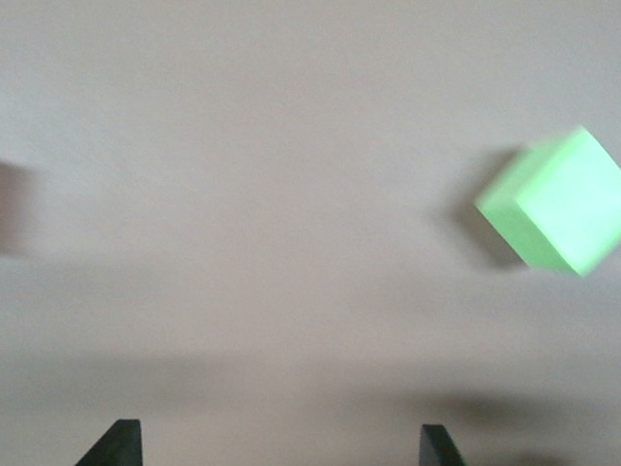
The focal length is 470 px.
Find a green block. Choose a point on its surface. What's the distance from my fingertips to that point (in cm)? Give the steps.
Where the fingertips would meet: at (281, 447), depth ≈ 16.4 cm
Green block: at (564, 205), depth ≈ 26.7 cm
Forward = object depth - fingertip depth = 26.7 - 16.4 = 10.3 cm
Right of the fingertips ≈ 15.4 cm
Down from the fingertips ≈ -9.8 cm
Straight-line distance = sqrt(forward^2 + right^2 + down^2) = sqrt(10.3^2 + 15.4^2 + (-9.8)^2) = 21.0 cm
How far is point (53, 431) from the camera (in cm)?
32.5
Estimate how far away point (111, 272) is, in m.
0.317
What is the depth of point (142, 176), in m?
0.311
